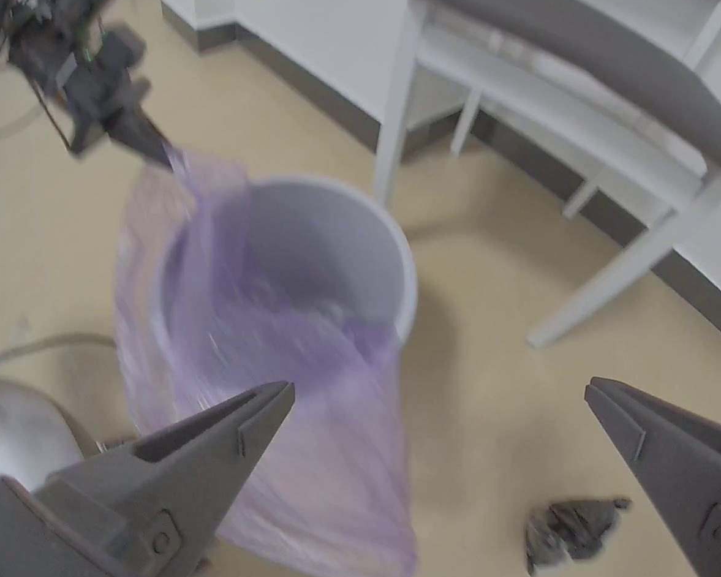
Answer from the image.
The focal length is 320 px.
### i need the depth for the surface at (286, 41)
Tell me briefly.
About 69 centimetres.

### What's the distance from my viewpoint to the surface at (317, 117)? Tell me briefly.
It's 74 centimetres away.

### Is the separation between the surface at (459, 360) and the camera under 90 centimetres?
yes

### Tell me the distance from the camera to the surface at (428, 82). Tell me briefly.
Roughly 54 centimetres from the viewpoint.

